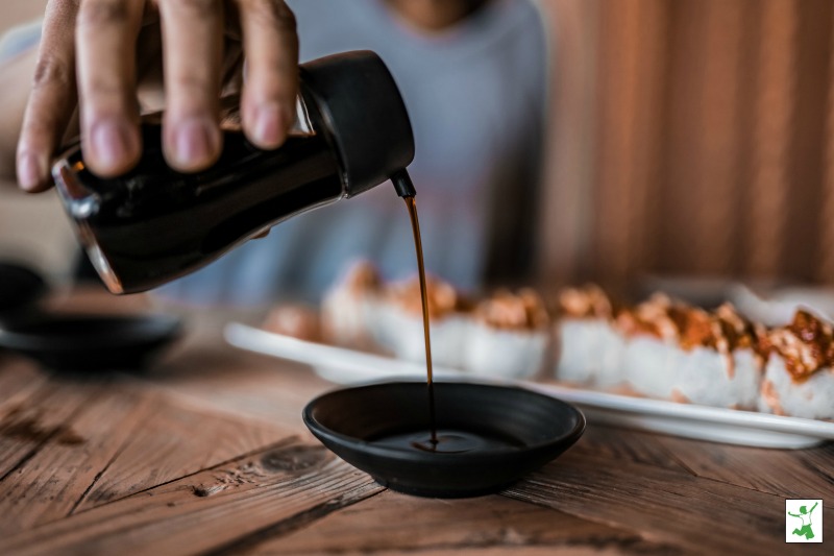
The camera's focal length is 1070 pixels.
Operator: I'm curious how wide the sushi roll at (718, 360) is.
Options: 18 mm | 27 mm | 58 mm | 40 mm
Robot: 40 mm
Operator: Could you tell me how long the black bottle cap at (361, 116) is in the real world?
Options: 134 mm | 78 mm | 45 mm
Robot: 45 mm
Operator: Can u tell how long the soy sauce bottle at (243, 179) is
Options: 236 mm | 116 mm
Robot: 116 mm
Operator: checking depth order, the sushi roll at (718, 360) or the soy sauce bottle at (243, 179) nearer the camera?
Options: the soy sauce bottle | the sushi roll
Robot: the soy sauce bottle
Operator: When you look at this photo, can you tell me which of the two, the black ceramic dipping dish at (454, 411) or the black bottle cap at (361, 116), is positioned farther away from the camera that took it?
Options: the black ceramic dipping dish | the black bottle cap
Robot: the black ceramic dipping dish
